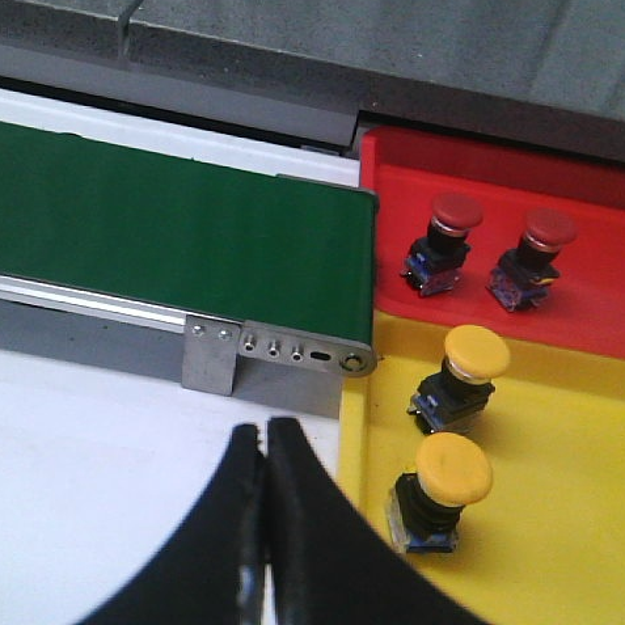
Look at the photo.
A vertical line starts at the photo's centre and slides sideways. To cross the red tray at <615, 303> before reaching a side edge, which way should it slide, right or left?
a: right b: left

a

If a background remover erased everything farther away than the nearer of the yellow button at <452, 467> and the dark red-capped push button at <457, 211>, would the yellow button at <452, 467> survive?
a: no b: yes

b

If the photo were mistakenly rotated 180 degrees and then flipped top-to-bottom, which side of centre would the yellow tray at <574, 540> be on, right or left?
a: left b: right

a

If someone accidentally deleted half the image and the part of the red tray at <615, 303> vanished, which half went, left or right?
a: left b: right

b

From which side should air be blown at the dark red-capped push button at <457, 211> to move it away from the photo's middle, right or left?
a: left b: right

a

